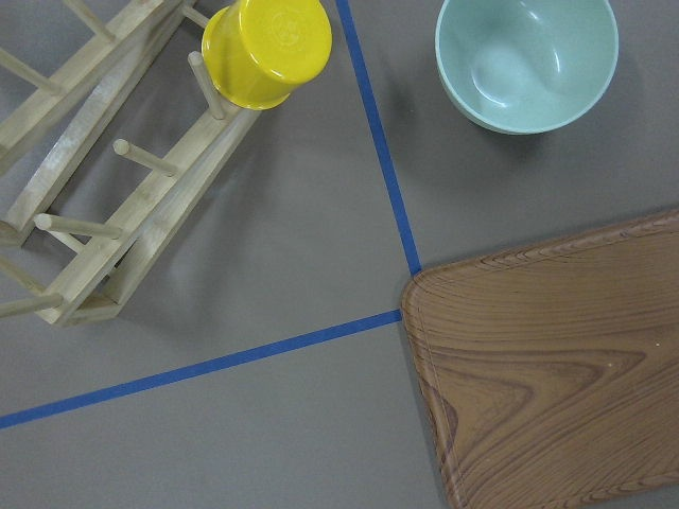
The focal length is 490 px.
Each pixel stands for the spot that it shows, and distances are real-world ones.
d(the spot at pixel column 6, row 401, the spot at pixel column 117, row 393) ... 97 mm.
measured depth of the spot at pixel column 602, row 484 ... 398 mm.
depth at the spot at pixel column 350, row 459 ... 413 mm.
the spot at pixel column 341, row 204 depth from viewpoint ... 420 mm.
